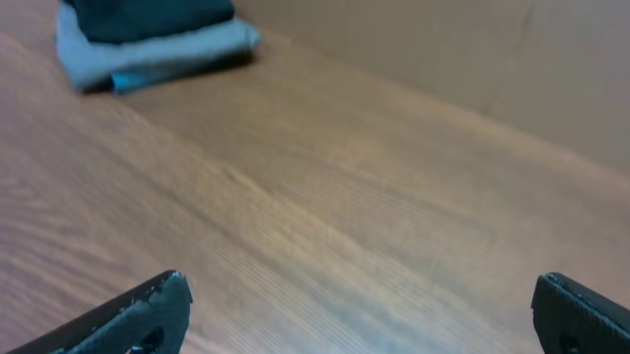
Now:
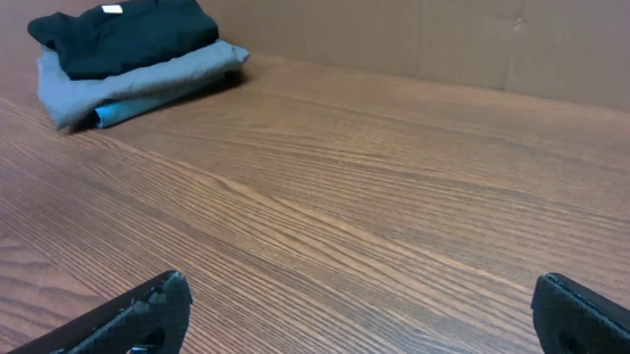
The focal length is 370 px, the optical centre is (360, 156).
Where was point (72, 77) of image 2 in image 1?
[89, 39]
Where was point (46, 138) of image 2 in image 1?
[63, 96]
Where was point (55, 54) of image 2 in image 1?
[73, 10]
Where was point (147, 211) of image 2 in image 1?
[163, 190]
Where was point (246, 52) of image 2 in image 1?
[257, 35]
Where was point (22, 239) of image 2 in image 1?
[52, 202]
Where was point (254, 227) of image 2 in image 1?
[257, 220]
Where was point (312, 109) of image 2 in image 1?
[313, 106]
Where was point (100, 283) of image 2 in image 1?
[125, 255]
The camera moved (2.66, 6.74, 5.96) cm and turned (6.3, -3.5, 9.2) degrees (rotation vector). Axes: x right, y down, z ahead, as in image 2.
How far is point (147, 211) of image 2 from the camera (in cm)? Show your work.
Same point in image 1: (163, 190)
Lens distortion: small
Without the rotation = (163, 190) rotated by (-6.3, 3.5, -9.2) degrees = (198, 259)
Disparity in x = 198 - 147 = 51 px
Pixels from centre = 198 - 360 = -162 px
Depth = (focal length * move right - pixels from centre * move ahead) / disparity = (370 * 2.66 - (-162) * 5.96) / 51 = (984.2 - (-965.52)) / 51 = 1949.72 / 51 = 38.2 cm
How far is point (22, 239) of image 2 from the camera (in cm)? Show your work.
Same point in image 1: (52, 202)
Lens distortion: small
Without the rotation = (52, 202) rotated by (-6.3, 3.5, -9.2) degrees = (95, 287)
Disparity in x = 95 - 22 = 73 px
Pixels from centre = 95 - 360 = -265 px
Depth = (focal length * move right - pixels from centre * move ahead) / disparity = (370 * 2.66 - (-265) * 5.96) / 73 = (984.2 - (-1579.4)) / 73 = 2563.6 / 73 = 35.1 cm
